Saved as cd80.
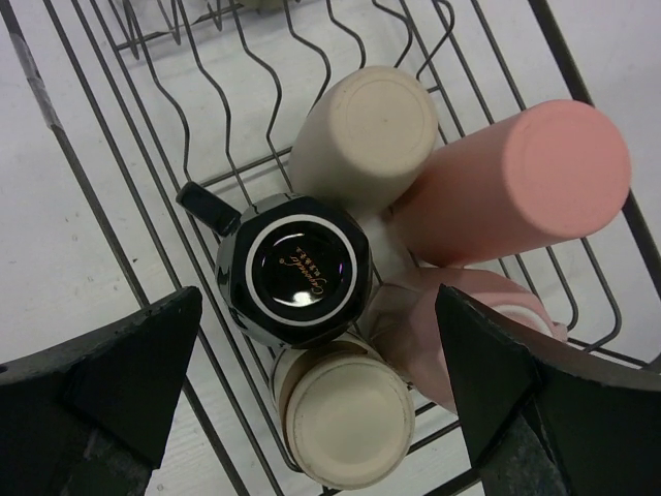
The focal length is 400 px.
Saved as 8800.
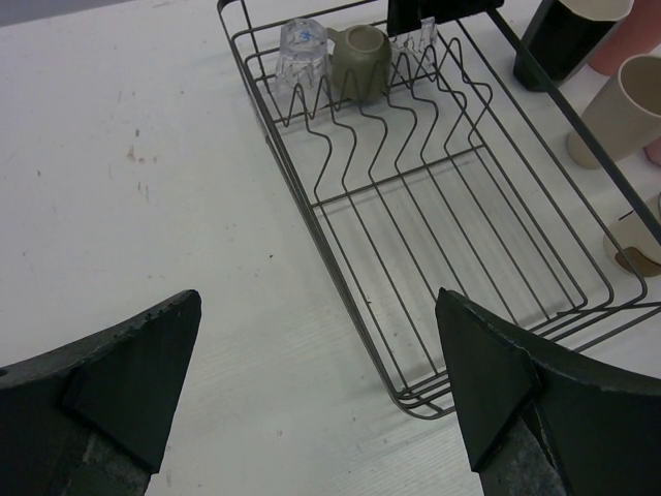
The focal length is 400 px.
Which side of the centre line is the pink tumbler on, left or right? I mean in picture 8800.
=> right
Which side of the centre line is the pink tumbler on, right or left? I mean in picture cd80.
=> right
